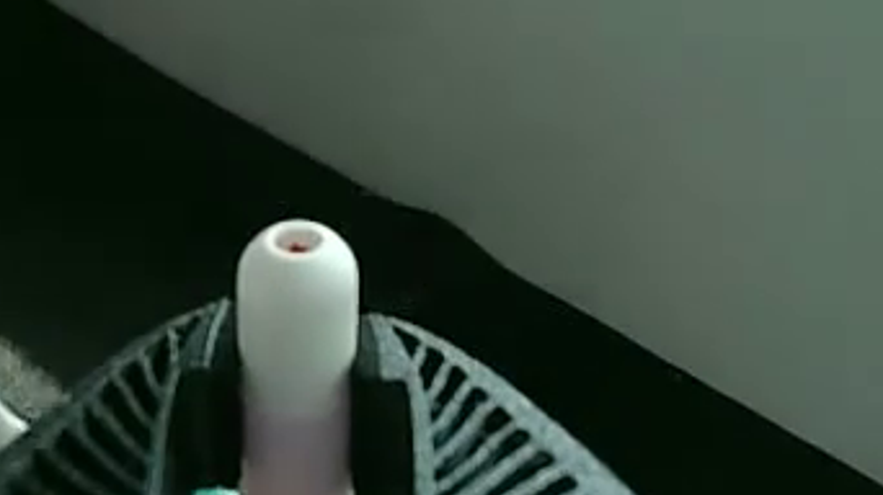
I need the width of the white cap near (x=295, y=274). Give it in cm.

1.2 centimeters

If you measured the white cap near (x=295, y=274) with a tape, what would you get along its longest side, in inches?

0.8 inches

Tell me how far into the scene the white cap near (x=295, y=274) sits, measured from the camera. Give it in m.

0.118 meters

